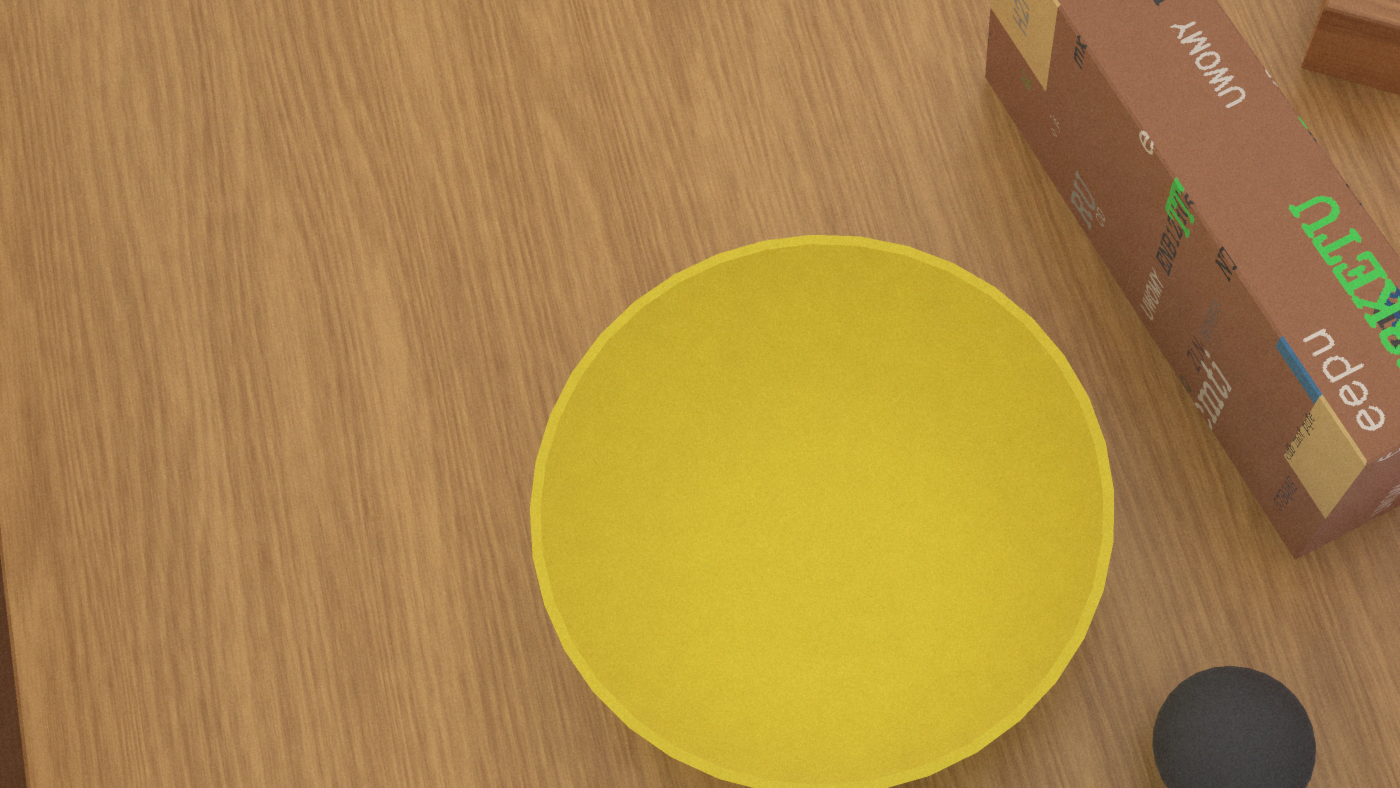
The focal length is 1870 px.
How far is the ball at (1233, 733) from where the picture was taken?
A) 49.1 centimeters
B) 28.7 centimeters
A
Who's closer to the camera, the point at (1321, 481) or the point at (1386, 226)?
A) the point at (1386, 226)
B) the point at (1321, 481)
B
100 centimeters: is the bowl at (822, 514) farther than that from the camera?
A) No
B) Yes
A
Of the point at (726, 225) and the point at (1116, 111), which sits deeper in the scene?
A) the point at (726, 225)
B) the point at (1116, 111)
A
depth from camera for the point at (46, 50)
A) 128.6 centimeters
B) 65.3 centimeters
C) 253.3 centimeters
B
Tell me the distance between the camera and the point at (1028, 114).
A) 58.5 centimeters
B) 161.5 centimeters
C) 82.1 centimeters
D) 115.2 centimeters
A
